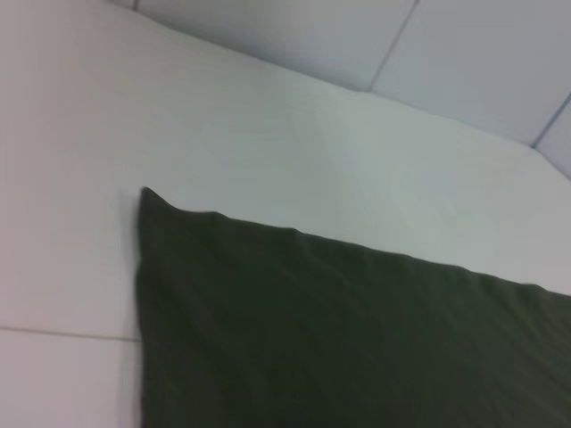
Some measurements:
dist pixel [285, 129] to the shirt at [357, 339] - 31.7 cm
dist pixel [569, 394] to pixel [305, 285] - 22.6 cm
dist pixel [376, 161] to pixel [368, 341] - 32.5 cm
